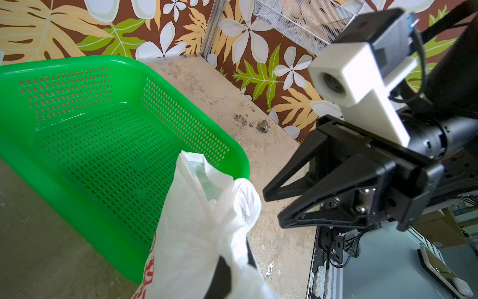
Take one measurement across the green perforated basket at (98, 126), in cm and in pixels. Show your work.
Real size ~ 28.1 cm
Edges: (48, 202), (164, 79)
Size in the image = sqrt((164 - 48)**2 + (202 - 79)**2) = 169 px
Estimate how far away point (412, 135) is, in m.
0.14
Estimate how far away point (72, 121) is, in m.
0.33
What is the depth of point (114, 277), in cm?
23.6
